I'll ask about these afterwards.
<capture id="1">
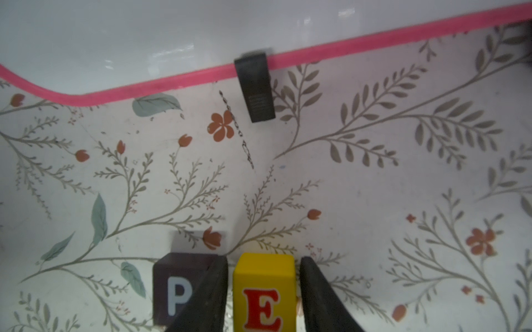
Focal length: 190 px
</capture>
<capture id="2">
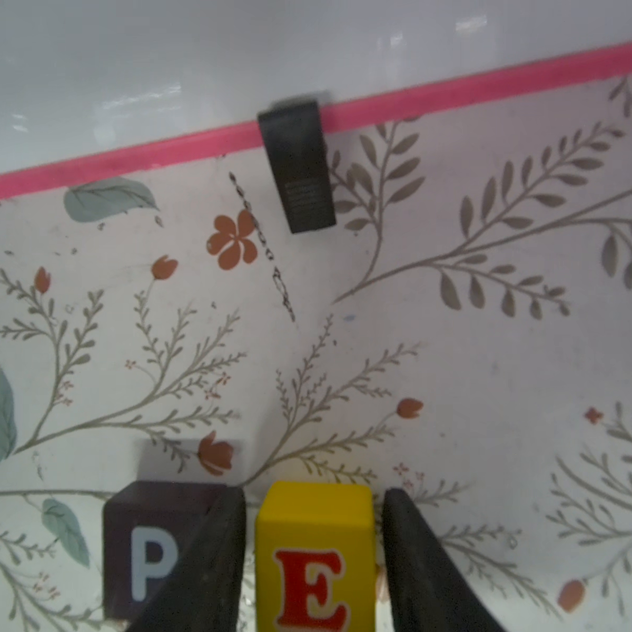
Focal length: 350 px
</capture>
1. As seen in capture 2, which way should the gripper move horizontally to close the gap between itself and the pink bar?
Left
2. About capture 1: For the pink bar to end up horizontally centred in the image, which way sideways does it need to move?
Right
